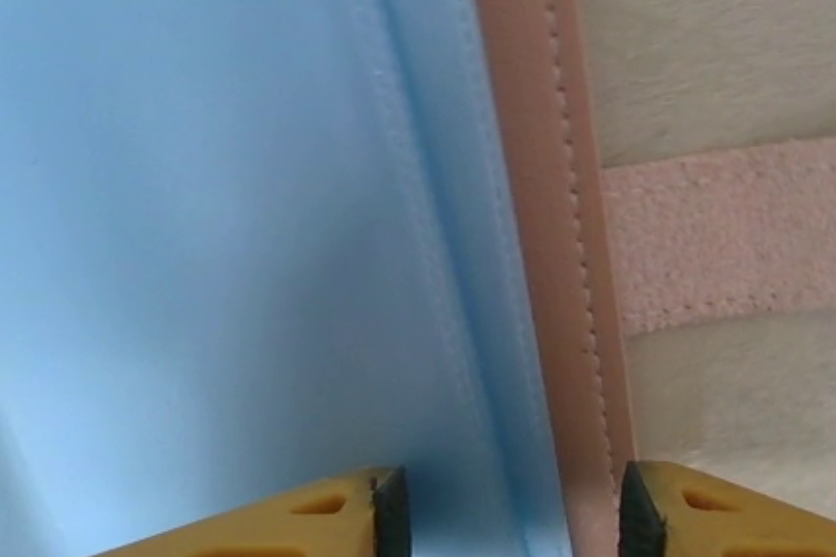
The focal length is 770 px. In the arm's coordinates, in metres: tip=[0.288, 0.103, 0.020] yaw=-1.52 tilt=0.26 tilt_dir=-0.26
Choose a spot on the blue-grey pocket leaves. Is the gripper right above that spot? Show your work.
Blue-grey pocket leaves: at (147, 149)
Spot straight below the gripper: (513, 473)
Error right in the picture ≈ -0.042 m
Error up in the picture ≈ 0.043 m
Picture right, in the arm's axes = (cos(yaw), sin(yaw)) = (cos(-1.52), sin(-1.52)) = (0.051, -0.999)
Picture up, in the arm's axes = (-sin(yaw), cos(yaw)) = (0.999, 0.051)
Move = error right × picture right + error up × picture up = -0.042 × (0.051, -0.999) + 0.043 × (0.999, 0.051) = (0.041, 0.044) m
New position = tip + move = (0.288, 0.103) + (0.041, 0.044) = (0.329, 0.147) m
Length of the move = √(0.041² + 0.044²) = 0.060 m
Lined up (within 0.02 m)? 0.060 ≥ 0.02, so no
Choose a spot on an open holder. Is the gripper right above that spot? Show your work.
Open holder: at (573, 149)
Spot straight below the gripper: (513, 473)
Error right in the picture ≈ 0.007 m
Error up in the picture ≈ 0.042 m
Picture right, in the arm's axes = (cos(yaw), sin(yaw)) = (cos(-1.52), sin(-1.52)) = (0.051, -0.999)
Picture up, in the arm's axes = (-sin(yaw), cos(yaw)) = (0.999, 0.051)
Move = error right × picture right + error up × picture up = 0.007 × (0.051, -0.999) + 0.042 × (0.999, 0.051) = (0.042, -0.005) m
New position = tip + move = (0.288, 0.103) + (0.042, -0.005) = (0.330, 0.098) m
Length of the move = √(0.042² + (-0.005)²) = 0.042 m
Lined up (within 0.02 m)? 0.042 ≥ 0.02, so no
